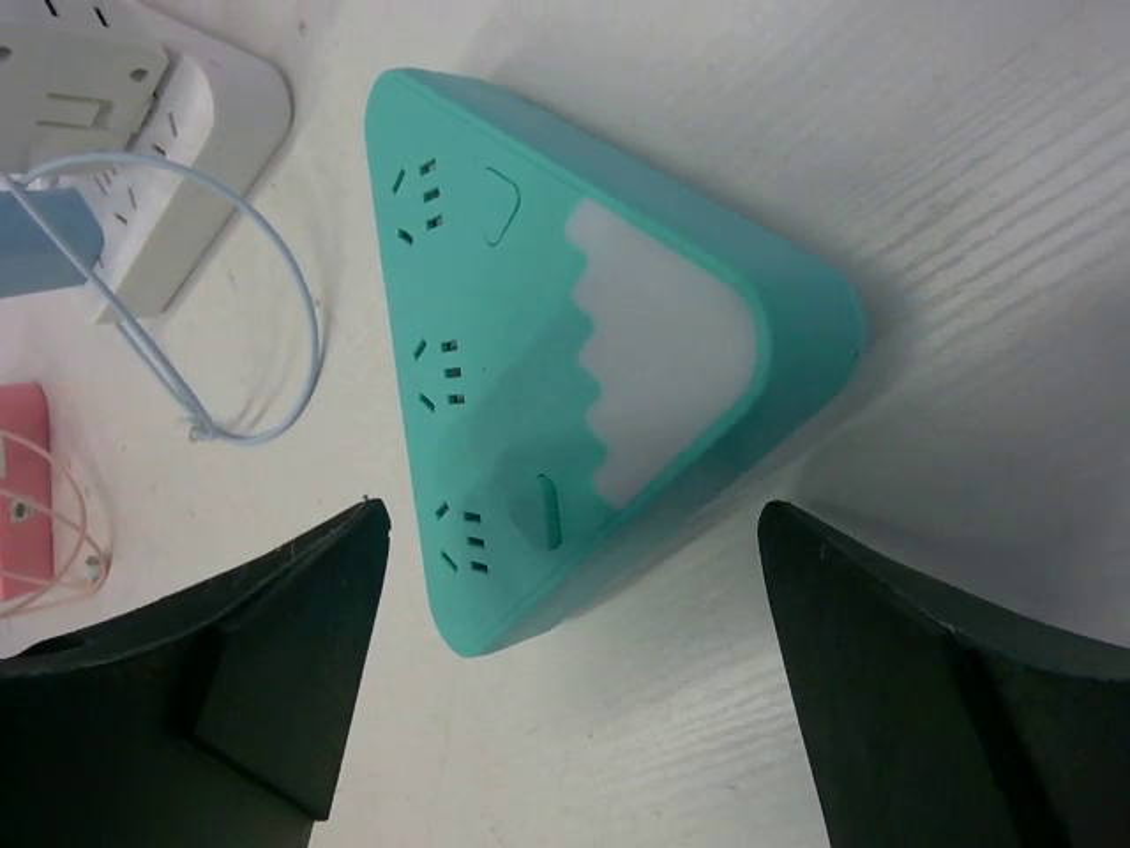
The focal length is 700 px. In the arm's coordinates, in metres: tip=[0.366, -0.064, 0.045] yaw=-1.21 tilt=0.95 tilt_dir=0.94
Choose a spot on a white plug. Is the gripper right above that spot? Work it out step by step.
White plug: pixel (83, 66)
Going straight down, the gripper lands at: (572, 518)
Offset right in the image ≈ -0.152 m
Offset up in the image ≈ 0.117 m
Image right, in the arm's axes = (cos(yaw), sin(yaw)) = (cos(-1.21), sin(-1.21)) = (0.353, -0.936)
Image up, in the arm's axes = (-sin(yaw), cos(yaw)) = (0.936, 0.353)
Move = offset right × image right + offset up × image up = -0.152 × (0.353, -0.936) + 0.117 × (0.936, 0.353) = (0.056, 0.184) m
Target = tip + move = (0.366, -0.064) + (0.056, 0.184) = (0.422, 0.120) m
Length of the move = √(0.056² + 0.184²) = 0.192 m
Lined up (within 0.02 m)? 0.192 ≥ 0.02, so no
